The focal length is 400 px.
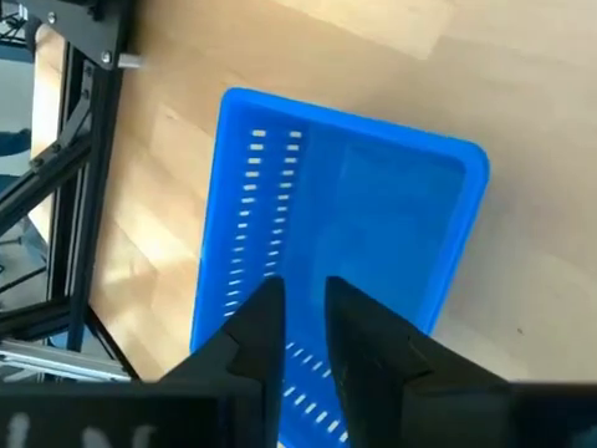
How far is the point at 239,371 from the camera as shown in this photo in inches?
2.22

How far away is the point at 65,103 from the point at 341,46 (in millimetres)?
310

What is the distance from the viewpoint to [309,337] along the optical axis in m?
0.251

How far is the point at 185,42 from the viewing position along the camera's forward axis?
0.281m

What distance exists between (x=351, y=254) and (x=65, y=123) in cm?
34.0

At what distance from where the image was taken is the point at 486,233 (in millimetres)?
185

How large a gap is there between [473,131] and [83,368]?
0.444 meters

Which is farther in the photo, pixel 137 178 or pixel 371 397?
pixel 137 178

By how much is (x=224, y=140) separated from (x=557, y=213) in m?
0.145

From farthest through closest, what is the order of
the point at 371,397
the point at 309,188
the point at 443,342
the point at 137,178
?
the point at 137,178 → the point at 309,188 → the point at 443,342 → the point at 371,397

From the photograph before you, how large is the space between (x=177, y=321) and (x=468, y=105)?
288mm

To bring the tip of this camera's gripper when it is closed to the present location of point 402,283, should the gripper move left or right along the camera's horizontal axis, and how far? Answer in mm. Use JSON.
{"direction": "right", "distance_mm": 50}

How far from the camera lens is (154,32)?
300mm

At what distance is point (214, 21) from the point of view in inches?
10.30

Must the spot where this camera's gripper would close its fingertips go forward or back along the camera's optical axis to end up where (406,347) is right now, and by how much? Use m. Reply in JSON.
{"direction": "back", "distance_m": 0.044}

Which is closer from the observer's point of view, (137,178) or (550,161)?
(550,161)

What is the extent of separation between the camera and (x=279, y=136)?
21.1 cm

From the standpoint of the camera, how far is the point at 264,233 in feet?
0.767

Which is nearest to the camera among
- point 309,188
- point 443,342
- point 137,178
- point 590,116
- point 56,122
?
point 590,116

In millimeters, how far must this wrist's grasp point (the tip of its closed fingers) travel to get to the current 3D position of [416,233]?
108

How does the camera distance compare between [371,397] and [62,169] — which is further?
[62,169]

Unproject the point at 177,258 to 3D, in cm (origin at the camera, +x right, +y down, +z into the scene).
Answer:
(-10.4, 2.9, 33.5)

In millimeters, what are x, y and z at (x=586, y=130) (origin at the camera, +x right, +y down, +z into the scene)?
(108, -35, 157)

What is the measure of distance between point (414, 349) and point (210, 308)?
0.173 m

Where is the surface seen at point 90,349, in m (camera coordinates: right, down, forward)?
(-0.246, 0.148, 0.453)

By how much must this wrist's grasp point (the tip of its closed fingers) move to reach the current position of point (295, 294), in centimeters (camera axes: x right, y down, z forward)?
(-0.5, 2.6, 14.3)

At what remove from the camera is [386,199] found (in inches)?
8.17
